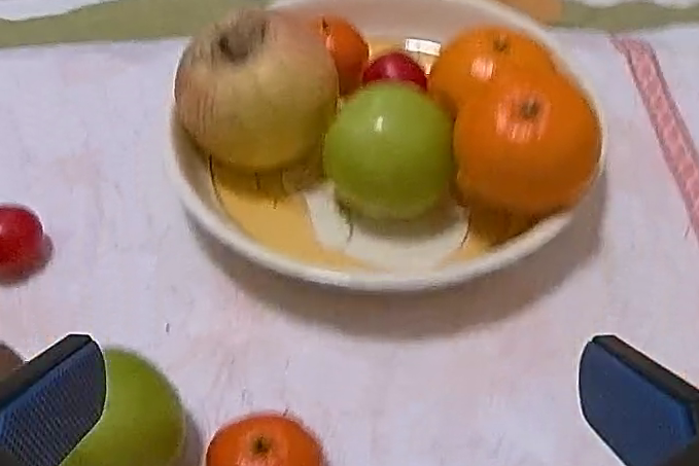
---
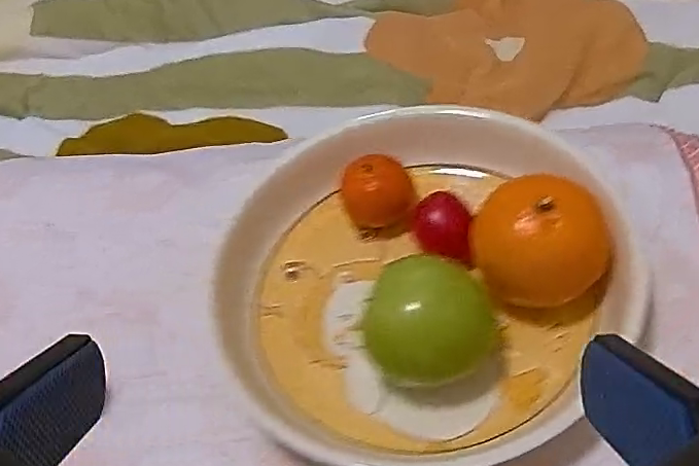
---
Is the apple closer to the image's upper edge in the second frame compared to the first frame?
No

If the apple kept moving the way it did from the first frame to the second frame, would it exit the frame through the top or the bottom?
The bottom

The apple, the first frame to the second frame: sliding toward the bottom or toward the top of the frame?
Toward the bottom

